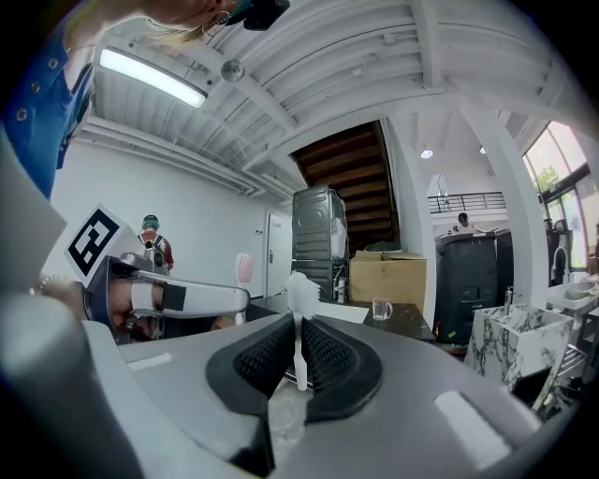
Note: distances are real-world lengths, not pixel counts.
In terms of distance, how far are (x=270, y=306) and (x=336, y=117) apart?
6.429 feet

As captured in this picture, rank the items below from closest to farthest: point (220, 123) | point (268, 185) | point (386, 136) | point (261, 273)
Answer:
point (220, 123), point (386, 136), point (268, 185), point (261, 273)

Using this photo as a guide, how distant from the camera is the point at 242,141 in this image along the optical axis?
182.1 cm

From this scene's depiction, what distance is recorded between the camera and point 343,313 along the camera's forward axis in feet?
2.383

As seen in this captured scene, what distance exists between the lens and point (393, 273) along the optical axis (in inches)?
32.60

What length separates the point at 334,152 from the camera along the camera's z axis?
1.855 m

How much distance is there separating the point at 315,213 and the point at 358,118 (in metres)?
1.236

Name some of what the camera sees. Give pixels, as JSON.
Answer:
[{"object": "marble-patterned stand", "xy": [513, 341]}, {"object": "white toothbrush", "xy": [300, 370]}]

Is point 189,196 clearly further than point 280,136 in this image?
Yes

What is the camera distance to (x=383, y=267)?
0.868 m

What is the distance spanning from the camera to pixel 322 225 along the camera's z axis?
1.475m

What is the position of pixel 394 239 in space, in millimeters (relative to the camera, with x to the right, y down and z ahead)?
(1927, -51, 2553)

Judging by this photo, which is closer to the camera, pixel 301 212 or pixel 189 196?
pixel 301 212

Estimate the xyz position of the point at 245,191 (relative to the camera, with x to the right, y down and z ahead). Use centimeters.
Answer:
(-111.6, -104.7, 274.7)

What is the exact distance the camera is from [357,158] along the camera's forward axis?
176.8cm

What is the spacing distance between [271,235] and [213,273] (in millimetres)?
1596

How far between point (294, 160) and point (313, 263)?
1.610 metres

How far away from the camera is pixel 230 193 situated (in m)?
2.658
